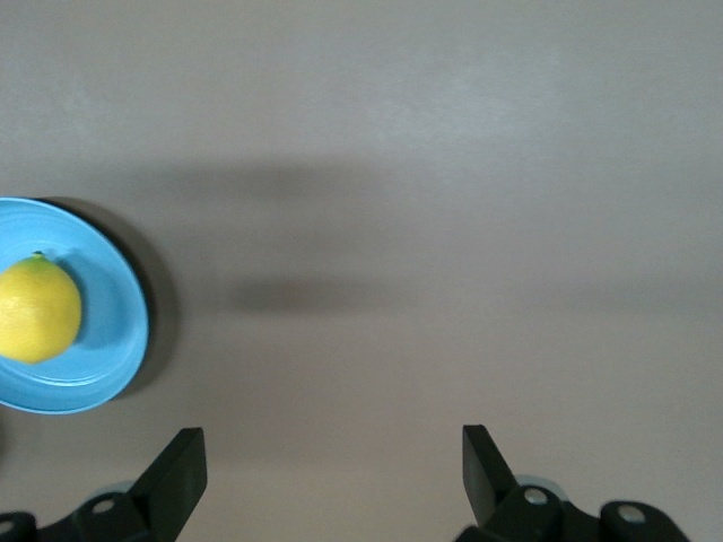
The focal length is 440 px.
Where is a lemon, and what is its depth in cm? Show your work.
Location: (38, 311)
Endpoints: (41, 253), (41, 361)
Size in the image = 361 - 253 = 108 px
Physical size ~ 8.9 cm
Distance from the camera = focal length * physical size / size in the image = 440 * 8.9 / 108 = 36.3 cm
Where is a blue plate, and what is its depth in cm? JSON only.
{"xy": [118, 338], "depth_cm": 39.6}
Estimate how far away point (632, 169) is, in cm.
35.4
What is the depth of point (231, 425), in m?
0.429
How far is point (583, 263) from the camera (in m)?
0.376
